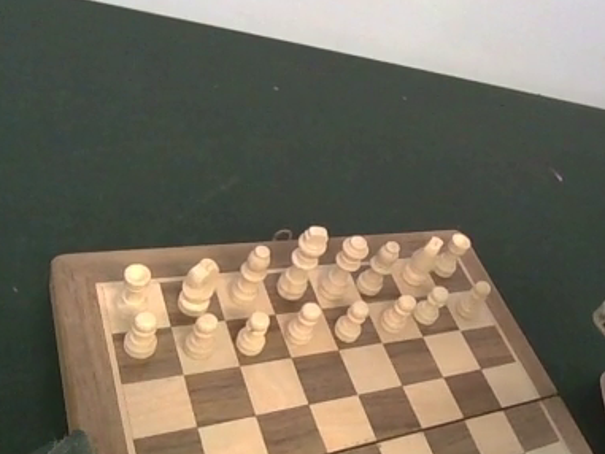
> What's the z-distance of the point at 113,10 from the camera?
About 56.3 cm from the camera.
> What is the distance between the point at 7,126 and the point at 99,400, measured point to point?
They're about 22.5 cm apart.
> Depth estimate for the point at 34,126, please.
Looks like 44.1 cm.
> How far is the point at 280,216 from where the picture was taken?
Depth: 45.5 cm.
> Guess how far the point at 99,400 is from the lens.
The point at 99,400 sits about 29.8 cm away.
